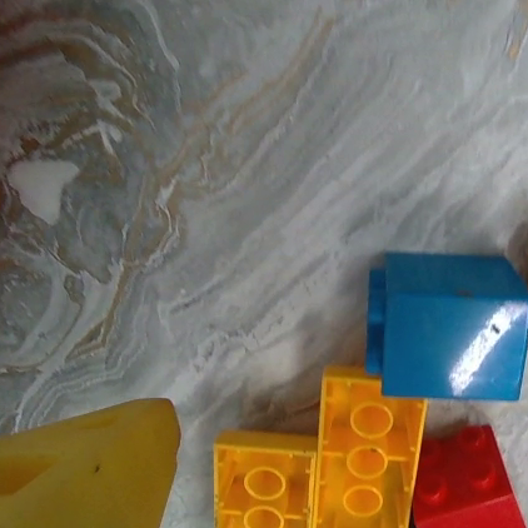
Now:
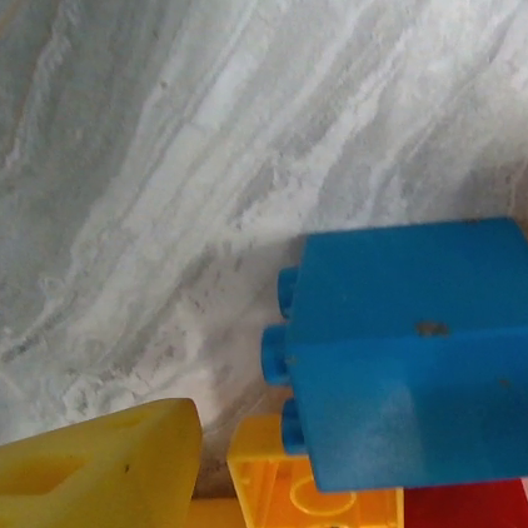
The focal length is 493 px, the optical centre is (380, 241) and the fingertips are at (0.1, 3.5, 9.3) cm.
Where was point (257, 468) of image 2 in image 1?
[335, 393]
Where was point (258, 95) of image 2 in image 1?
[377, 169]
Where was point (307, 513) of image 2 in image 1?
[358, 434]
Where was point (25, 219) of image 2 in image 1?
[223, 221]
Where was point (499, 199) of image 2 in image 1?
[499, 246]
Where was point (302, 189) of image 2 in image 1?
[388, 224]
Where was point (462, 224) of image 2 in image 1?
[476, 257]
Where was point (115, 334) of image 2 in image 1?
[249, 303]
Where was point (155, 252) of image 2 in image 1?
[292, 251]
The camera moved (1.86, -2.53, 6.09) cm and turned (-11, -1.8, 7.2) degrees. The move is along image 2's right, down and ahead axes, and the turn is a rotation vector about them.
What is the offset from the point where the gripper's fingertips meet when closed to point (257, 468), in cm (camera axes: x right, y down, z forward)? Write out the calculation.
Same point in image 1: (335, 393)
Lens distortion: small
With the camera's turn undone = (335, 393) rotated by (11, 1.8, -7.2) degrees = (365, 297)
Shift in y = 297 - 468 = -171 px
Pixels from centre = 297 - 241 = 56 px
Depth = (focal length * move down - pixels from centre * move ahead) / shift = (493 * (-2.53) - 56 * 6.09) / (-171) = (-1247.29 - 341.04) / (-171) = -1588.33 / (-171) = 9.3 cm
Right of the camera = (x - centre x) * depth / focal length = (257 - 380) * 9.3 / 493 = -2.3 cm
Down from the camera = (y - centre y) * depth / focal length = (468 - 241) * 9.3 / 493 = 4.3 cm
From the fingertips = (right, down, depth) - fingertips = (-2.3, 4.3, 9.3) - (0.1, 3.5, 9.3) = (-2.4, 0.8, 0.0) cm
Between the fingers? maybe
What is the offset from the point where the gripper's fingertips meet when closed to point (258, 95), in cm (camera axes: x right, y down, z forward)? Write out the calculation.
Same point in image 1: (377, 169)
Lens distortion: small
With the camera's turn undone = (377, 169) rotated by (11, 1.8, -7.2) degrees = (377, 69)
Shift in x = 377 - 258 = 119 px
Pixels from centre = 377 - 380 = -3 px
Depth = (focal length * move right - pixels from centre * move ahead) / shift = (493 * 1.86 - (-3) * 6.09) / 119 = (916.98 - (-18.27)) / 119 = 935.25 / 119 = 7.9 cm
Right of the camera = (x - centre x) * depth / focal length = (258 - 380) * 7.9 / 493 = -2.0 cm
Down from the camera = (y - centre y) * depth / focal length = (95 - 241) * 7.9 / 493 = -2.3 cm
From the fingertips = (right, down, depth) - fingertips = (-2.0, -2.3, 7.9) - (0.1, 3.5, 9.3) = (-2.1, -5.8, -1.4) cm
Between the fingers? no
